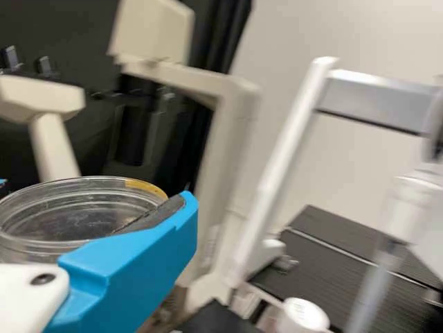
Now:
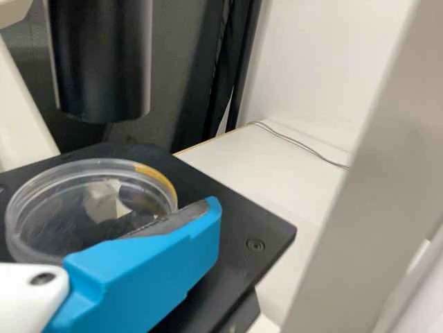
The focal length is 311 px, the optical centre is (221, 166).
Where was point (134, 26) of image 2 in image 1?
[145, 130]
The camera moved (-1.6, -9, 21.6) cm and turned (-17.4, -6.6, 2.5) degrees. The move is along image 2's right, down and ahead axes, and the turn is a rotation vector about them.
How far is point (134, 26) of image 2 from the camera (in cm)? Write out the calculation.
Same point in image 1: (145, 130)
Lens distortion: small
Without the rotation = (145, 130) rotated by (17.4, 6.6, -2.5) degrees = (174, 32)
Disparity in x = 174 - 134 = 40 px
Pixels from centre = 174 - 221 = -47 px
Depth = (focal length · move right - pixels from centre · move ahead) / disparity = (311 · (-1.6) - (-47) · 21.6) / 40 = (-497.6 - (-1015.2)) / 40 = 517.6 / 40 = 12.9 cm
